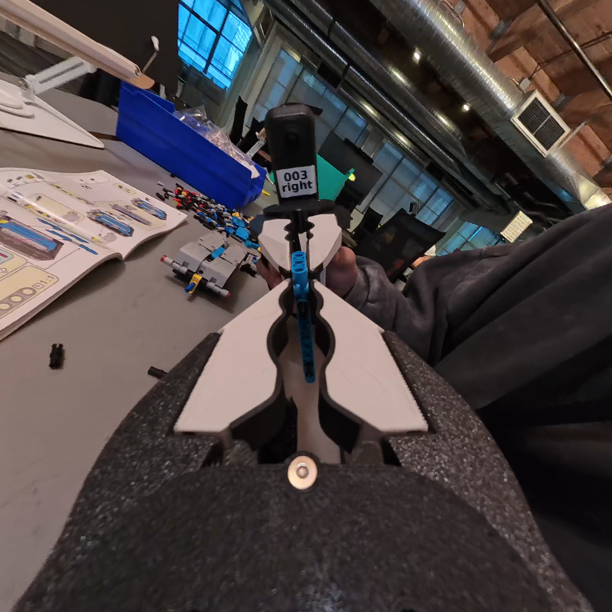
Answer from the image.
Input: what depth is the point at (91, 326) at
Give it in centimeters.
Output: 18.9 cm, roughly.
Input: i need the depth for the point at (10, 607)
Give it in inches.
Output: The camera is 3.6 in from the point at (10, 607).
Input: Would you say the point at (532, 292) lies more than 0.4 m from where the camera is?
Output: Nope.
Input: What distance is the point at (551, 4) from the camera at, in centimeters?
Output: I'd say 237.2 cm.
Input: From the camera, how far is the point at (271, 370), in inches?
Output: About 3.1 in from the camera.
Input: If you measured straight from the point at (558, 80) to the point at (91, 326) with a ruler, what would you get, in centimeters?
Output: Looks like 519.8 cm.
